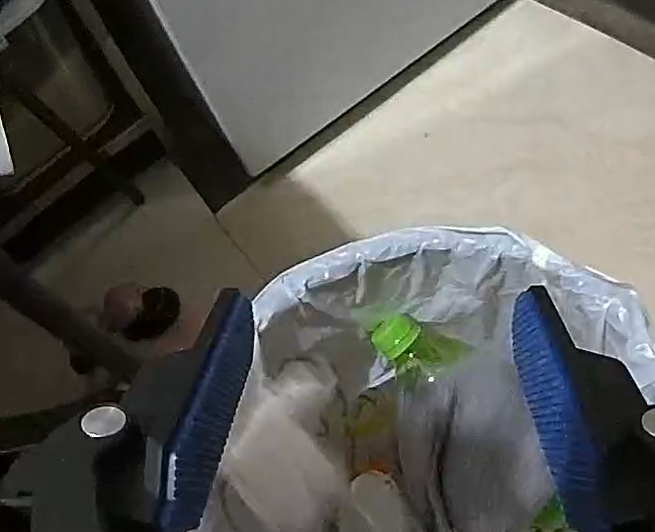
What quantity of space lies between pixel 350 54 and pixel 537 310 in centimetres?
70.4

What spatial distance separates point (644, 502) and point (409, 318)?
350mm

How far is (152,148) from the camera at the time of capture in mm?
881

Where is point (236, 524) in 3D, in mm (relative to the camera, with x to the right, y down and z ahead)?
(-54, 153, 334)

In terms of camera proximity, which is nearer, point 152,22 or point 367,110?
point 152,22

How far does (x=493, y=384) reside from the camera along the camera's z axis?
0.407 metres

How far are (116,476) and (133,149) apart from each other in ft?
2.776

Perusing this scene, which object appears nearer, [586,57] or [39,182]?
[586,57]

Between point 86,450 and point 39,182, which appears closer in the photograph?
point 86,450

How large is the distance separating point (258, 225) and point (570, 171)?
0.395 meters

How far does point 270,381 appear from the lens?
0.385 m

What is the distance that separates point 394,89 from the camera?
0.838 metres

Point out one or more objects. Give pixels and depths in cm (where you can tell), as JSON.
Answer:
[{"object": "green cap", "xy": [404, 344], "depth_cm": 42.2}, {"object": "clear plastic bag", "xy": [631, 329]}]

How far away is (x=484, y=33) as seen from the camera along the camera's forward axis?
848 millimetres

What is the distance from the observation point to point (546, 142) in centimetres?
71.4

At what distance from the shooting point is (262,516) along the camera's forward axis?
35.6 cm

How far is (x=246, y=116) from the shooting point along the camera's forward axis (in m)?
0.726

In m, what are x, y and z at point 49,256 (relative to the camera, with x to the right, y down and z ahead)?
(-0.426, 0.000, 0.872)
